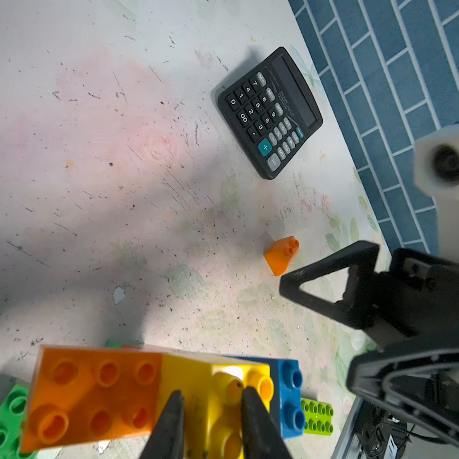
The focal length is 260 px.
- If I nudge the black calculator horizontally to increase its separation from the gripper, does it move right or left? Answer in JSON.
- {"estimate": "right"}
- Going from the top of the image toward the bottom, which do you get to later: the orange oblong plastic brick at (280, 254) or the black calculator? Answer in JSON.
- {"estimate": "the orange oblong plastic brick"}
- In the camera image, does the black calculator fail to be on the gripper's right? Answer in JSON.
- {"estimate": "no"}
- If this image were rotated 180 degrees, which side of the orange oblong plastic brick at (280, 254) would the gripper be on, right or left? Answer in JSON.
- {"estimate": "right"}
